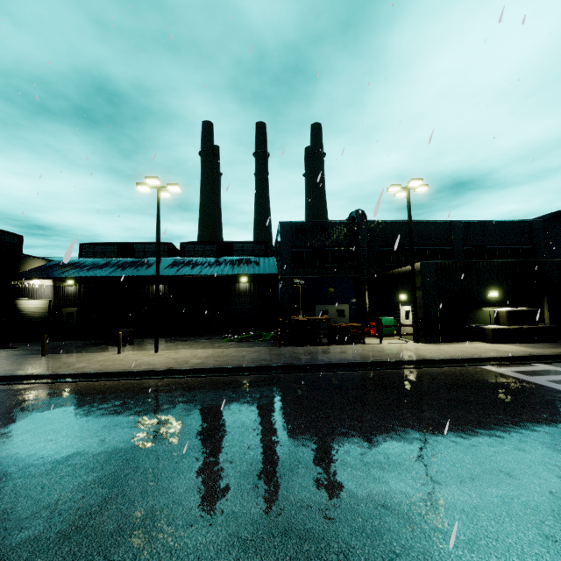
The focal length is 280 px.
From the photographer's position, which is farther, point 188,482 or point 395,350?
point 395,350

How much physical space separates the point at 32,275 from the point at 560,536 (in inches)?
1332

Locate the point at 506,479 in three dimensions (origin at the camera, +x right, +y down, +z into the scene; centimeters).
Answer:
(358, 315, 445)

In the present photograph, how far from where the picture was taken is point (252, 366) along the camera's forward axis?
1180 cm

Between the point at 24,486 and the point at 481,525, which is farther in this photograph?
the point at 24,486

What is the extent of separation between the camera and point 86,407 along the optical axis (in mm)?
8164

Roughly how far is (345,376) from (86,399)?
8.90 metres

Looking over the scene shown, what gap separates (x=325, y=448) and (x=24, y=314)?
33.3 metres

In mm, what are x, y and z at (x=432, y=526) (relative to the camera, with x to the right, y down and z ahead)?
(1923, 3109, 3547)

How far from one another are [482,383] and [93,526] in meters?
11.0

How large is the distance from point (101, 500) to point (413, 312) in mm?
18332

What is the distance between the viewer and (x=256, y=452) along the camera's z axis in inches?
213

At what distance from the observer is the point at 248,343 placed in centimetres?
2022

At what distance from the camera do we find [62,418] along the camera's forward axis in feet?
24.1

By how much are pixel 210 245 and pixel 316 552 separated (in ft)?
112

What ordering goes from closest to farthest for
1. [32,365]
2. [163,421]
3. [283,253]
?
[163,421]
[32,365]
[283,253]

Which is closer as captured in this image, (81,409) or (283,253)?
(81,409)

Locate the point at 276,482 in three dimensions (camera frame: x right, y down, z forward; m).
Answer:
(-0.06, 3.24, 4.50)

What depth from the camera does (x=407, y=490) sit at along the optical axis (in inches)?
167

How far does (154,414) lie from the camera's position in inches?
295

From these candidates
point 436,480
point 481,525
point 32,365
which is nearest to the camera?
point 481,525

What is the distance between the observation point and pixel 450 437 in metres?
5.82

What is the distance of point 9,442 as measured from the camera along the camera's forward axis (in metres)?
6.10
